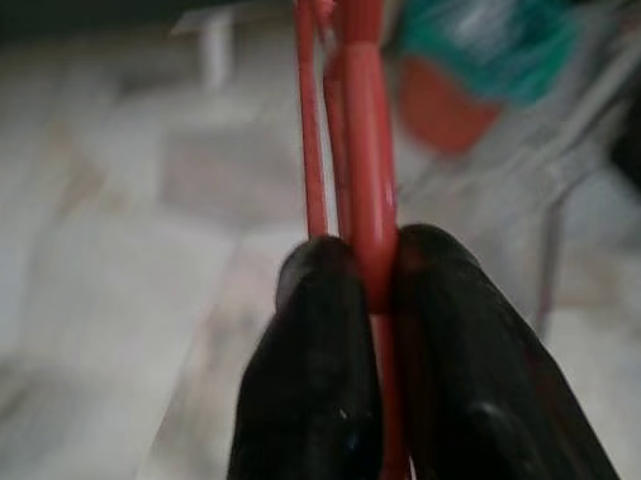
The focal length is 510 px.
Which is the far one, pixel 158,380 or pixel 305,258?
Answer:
Pixel 158,380
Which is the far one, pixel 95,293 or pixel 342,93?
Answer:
Pixel 95,293
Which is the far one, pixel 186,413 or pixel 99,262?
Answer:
Pixel 99,262
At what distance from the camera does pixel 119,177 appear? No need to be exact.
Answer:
0.90 m
